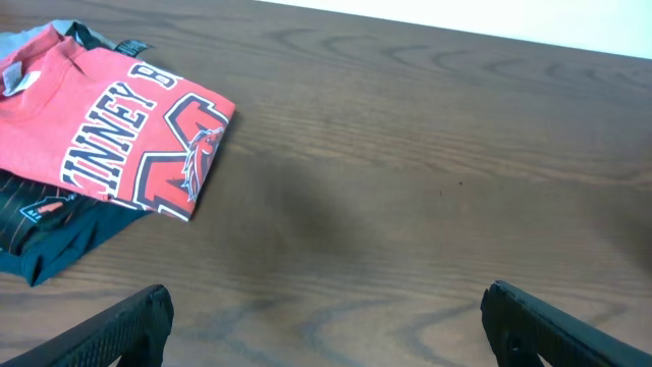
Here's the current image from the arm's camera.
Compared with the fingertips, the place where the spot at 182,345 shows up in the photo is lower.
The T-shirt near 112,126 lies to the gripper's left.
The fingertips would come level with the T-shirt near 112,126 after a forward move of 9.6 in.
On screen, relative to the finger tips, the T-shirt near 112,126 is higher.
